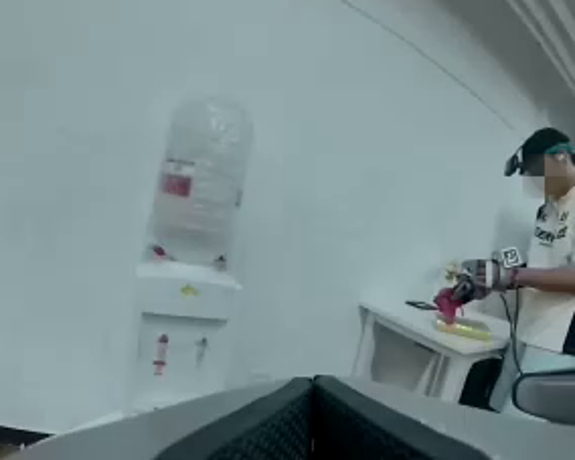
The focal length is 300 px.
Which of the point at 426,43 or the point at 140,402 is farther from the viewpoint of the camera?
the point at 426,43

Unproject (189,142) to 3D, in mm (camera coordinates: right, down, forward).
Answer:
(-282, -246, 839)

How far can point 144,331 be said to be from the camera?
0.800 meters

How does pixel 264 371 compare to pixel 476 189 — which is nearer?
pixel 264 371

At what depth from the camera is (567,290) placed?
846mm

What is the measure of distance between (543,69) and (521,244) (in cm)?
165.3

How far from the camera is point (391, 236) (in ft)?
4.995

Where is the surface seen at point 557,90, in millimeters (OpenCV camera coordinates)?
(2699, -1408, 2231)

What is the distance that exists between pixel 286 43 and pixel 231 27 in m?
0.244

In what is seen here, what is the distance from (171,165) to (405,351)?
1.576 metres

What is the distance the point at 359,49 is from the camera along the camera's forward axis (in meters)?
1.345

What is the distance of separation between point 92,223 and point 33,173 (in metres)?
0.262

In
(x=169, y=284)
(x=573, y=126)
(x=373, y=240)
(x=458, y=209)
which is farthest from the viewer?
(x=573, y=126)

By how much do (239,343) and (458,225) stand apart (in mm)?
1484

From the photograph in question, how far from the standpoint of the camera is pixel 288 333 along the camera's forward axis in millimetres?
1311

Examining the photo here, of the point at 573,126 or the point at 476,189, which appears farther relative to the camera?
the point at 573,126

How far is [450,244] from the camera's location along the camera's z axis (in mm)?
1750

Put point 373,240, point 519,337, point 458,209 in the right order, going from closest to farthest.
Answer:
point 519,337, point 373,240, point 458,209

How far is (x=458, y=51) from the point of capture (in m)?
1.665

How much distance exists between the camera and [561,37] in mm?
1541

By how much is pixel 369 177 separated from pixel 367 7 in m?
0.915

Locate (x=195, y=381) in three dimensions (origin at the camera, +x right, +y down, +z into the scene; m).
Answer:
(-0.290, 0.472, 0.888)

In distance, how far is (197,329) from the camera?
2.896ft
